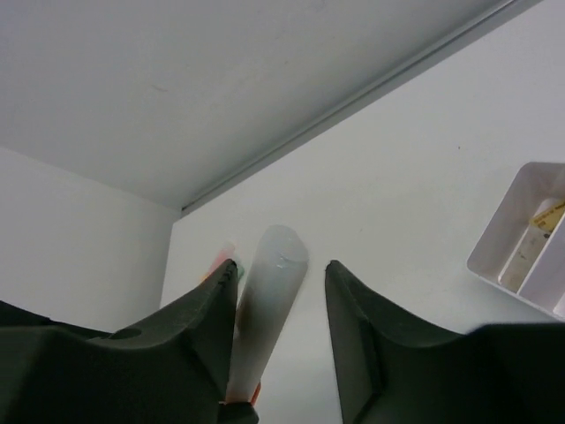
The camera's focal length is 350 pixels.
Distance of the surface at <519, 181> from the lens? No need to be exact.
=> 25cm
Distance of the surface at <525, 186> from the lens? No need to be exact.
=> 25cm
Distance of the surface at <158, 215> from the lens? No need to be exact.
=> 91cm
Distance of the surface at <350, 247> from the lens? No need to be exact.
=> 43cm
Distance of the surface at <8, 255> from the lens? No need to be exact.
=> 66cm
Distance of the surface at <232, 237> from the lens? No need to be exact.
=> 63cm
